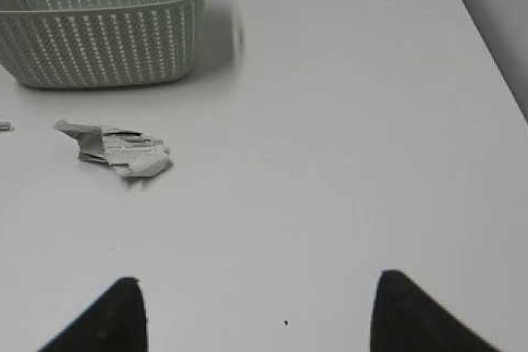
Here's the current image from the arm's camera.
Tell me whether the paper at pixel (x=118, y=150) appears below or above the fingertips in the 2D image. Above.
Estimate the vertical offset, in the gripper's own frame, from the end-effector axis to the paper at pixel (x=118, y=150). 7.3cm down.
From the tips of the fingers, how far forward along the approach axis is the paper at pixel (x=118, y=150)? Approximately 32.8cm.
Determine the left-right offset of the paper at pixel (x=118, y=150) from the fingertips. 11.4cm to the left.
